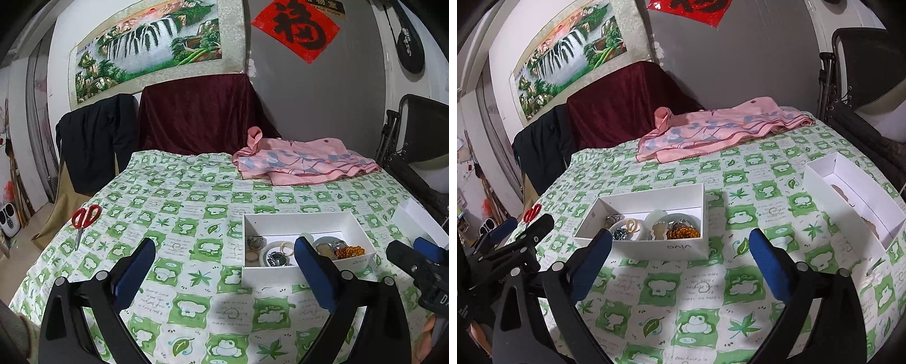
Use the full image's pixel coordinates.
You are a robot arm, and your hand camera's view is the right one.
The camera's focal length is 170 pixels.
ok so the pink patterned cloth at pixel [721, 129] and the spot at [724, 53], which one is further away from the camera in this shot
The spot at [724, 53]

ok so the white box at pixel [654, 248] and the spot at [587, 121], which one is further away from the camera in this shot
The spot at [587, 121]

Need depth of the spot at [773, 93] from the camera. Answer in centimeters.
60.9 cm

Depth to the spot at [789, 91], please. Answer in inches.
22.9 in

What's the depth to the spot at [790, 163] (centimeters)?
28.4 cm

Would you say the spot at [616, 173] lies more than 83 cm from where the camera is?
No

